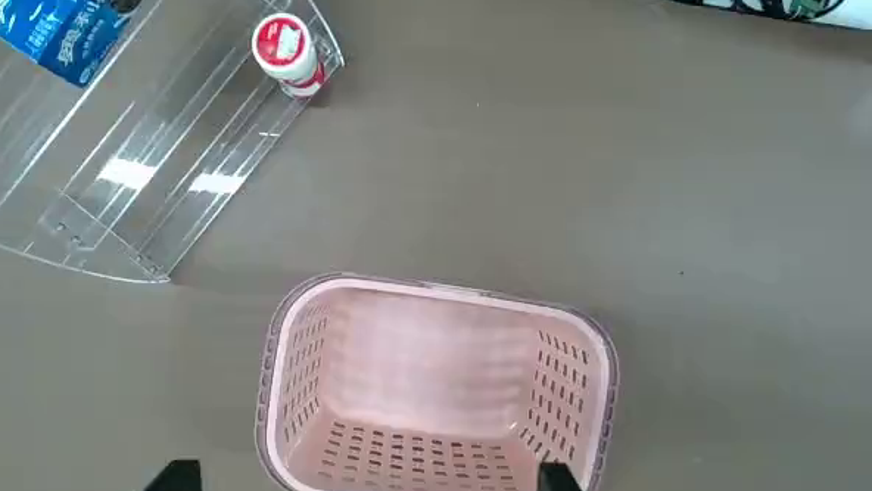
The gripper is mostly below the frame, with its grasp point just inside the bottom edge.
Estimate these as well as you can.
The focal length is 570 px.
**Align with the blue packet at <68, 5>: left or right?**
left

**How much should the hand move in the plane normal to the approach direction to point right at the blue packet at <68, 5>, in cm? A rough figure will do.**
left: 22 cm / up: 21 cm

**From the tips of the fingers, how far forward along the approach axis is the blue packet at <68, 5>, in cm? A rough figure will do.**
about 25 cm

